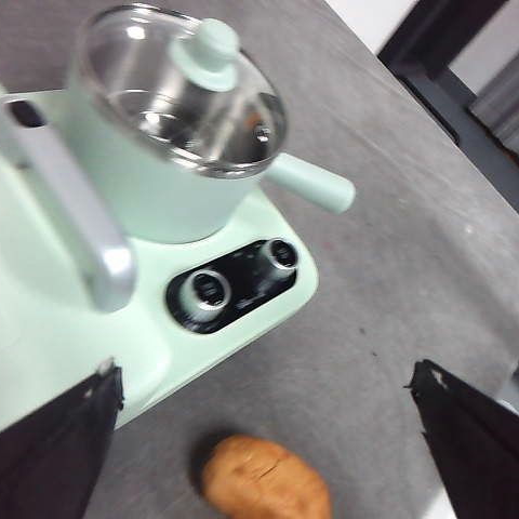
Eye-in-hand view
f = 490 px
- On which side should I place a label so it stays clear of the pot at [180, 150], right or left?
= right
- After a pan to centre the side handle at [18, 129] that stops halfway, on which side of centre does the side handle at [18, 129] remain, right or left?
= left
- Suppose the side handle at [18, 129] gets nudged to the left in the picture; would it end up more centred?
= no
